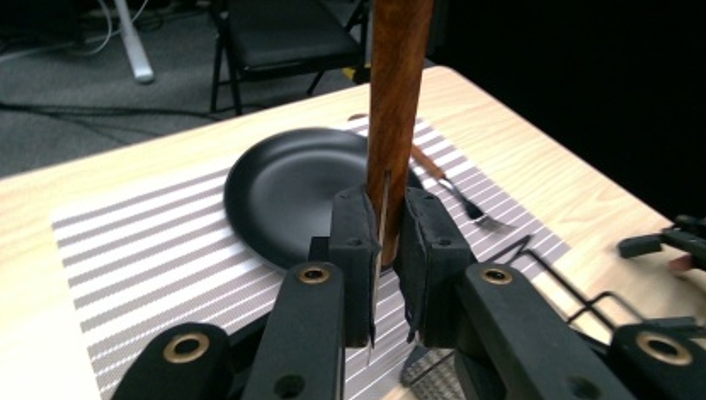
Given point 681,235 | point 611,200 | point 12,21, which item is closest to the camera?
point 681,235

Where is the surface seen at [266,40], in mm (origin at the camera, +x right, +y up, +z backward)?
(-254, 468, -1079)

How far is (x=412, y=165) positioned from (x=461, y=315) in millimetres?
402

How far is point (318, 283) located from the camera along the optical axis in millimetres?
69

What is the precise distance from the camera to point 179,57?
1753mm

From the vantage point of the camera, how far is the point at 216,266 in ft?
1.11

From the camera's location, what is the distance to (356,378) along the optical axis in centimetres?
29.0

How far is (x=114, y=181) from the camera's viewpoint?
38.7 centimetres

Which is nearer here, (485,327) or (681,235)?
(485,327)

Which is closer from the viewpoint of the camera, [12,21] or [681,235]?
[681,235]

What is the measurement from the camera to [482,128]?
1.813 ft

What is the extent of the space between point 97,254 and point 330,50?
0.94 meters

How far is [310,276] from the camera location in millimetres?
72

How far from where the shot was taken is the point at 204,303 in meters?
0.31

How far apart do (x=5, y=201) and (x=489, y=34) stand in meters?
1.37

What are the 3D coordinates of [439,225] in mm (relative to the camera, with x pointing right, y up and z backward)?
(20, -6, -87)

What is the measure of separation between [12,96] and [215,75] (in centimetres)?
84.6

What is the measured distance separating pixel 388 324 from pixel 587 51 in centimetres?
94.0

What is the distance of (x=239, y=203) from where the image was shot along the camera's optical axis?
367 millimetres

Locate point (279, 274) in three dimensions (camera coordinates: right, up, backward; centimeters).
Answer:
(-6.8, -6.9, -34.1)

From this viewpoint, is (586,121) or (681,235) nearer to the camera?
(681,235)

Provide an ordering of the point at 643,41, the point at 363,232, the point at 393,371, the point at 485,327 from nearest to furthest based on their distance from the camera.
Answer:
the point at 485,327, the point at 363,232, the point at 393,371, the point at 643,41

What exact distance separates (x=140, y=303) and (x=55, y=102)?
1543mm
